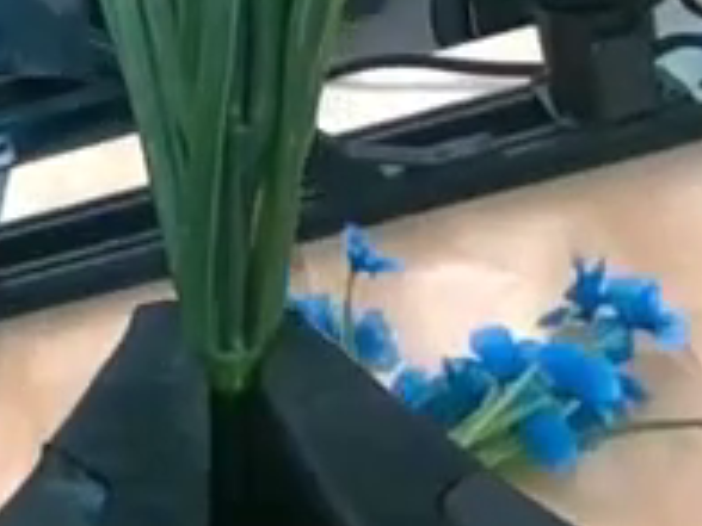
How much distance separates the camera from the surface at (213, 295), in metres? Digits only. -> 0.096
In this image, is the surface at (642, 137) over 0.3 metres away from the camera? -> Yes.
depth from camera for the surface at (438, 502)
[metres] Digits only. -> 0.072
